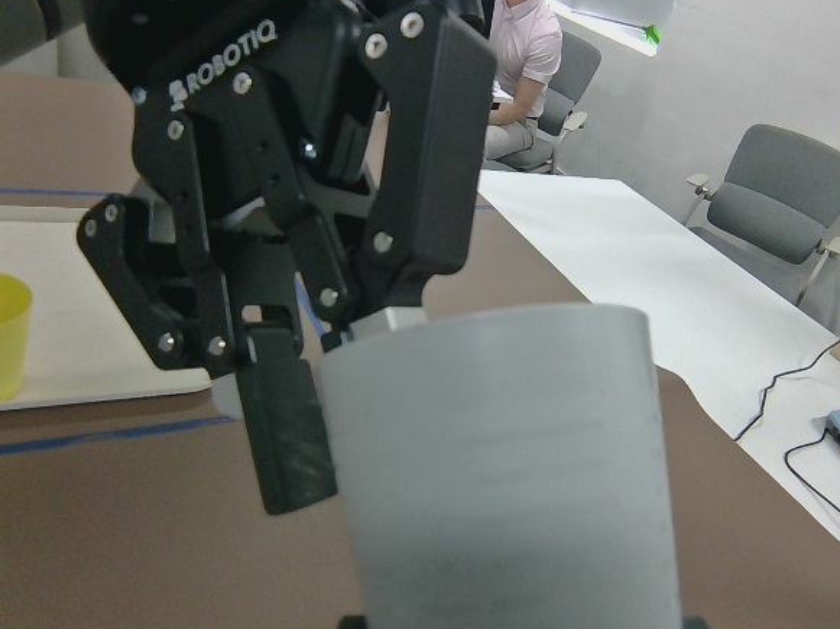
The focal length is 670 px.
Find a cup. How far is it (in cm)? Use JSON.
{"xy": [15, 292], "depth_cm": 52.1}
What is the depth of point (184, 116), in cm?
19.5
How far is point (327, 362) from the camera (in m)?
0.136
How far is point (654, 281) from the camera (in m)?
1.314
